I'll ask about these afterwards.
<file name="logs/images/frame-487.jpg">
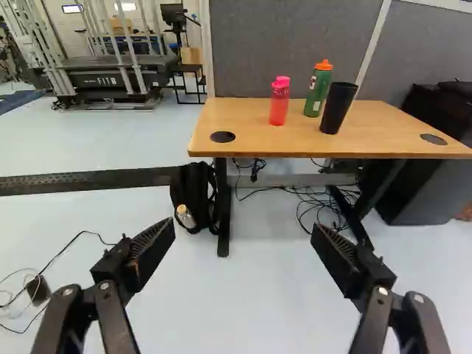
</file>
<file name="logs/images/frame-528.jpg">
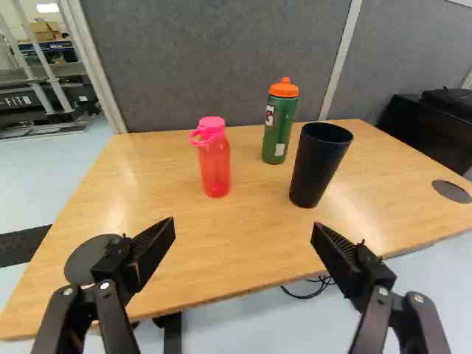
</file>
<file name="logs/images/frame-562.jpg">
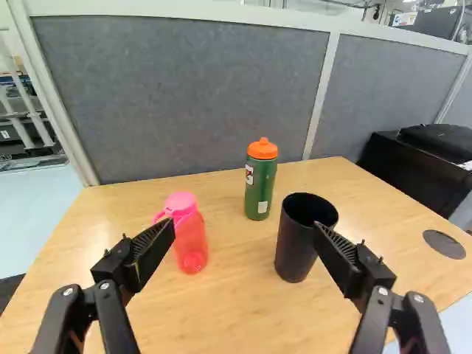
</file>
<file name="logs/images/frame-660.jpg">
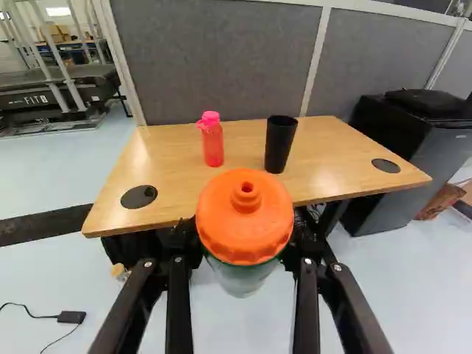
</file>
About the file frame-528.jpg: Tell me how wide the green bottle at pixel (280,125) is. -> 0.070 m
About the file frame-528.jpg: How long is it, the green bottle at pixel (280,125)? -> 0.219 m
